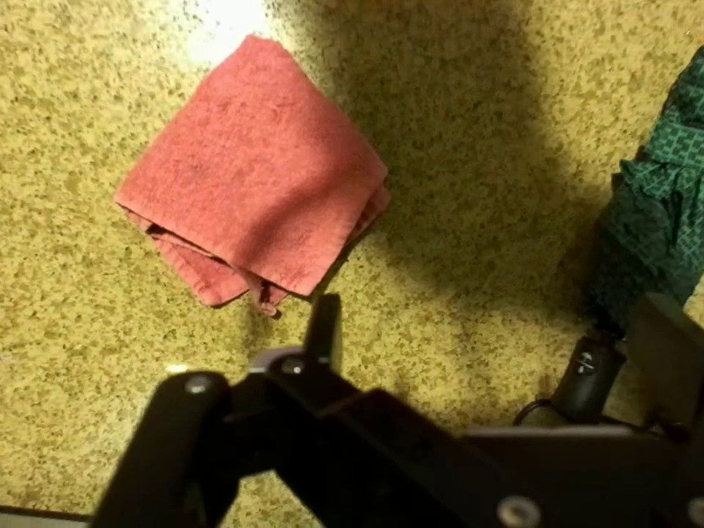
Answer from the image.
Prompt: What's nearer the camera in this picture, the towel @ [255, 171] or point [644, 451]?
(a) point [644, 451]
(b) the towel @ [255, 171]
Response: (a) point [644, 451]

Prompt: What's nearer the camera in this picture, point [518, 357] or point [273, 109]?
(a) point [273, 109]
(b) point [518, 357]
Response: (a) point [273, 109]

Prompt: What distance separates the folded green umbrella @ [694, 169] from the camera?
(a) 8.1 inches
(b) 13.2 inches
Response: (b) 13.2 inches

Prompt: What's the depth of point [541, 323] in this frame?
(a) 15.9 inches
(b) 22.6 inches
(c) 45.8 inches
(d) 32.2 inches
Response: (a) 15.9 inches

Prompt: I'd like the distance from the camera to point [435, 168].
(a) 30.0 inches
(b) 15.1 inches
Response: (b) 15.1 inches

